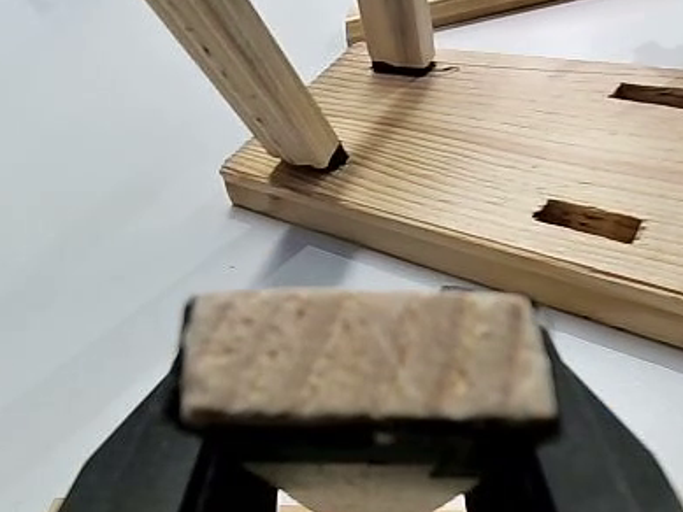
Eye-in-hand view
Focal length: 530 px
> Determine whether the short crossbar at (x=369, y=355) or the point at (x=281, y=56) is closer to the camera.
The short crossbar at (x=369, y=355).
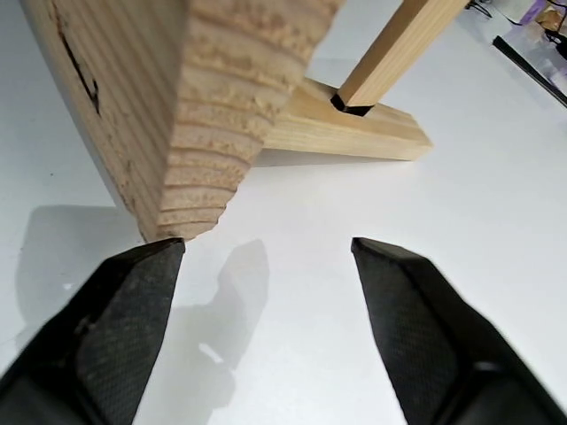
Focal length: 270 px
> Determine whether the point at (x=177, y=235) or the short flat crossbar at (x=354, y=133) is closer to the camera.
The point at (x=177, y=235).
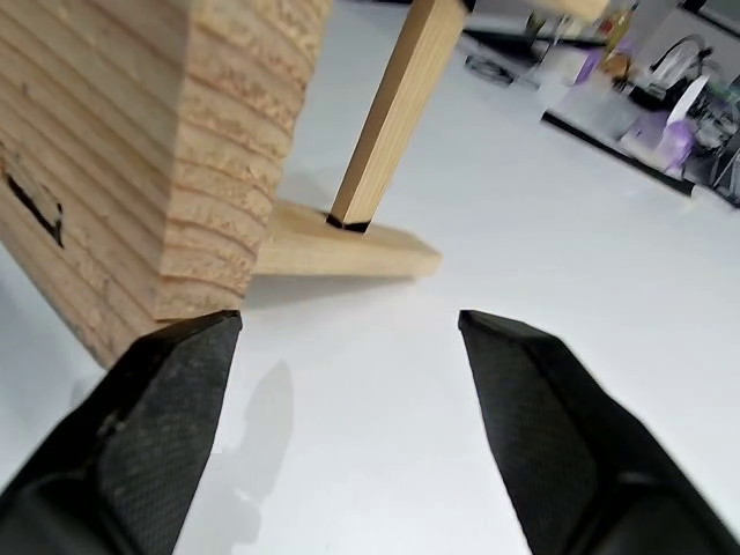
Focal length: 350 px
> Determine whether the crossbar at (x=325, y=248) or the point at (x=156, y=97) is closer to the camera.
The point at (x=156, y=97).
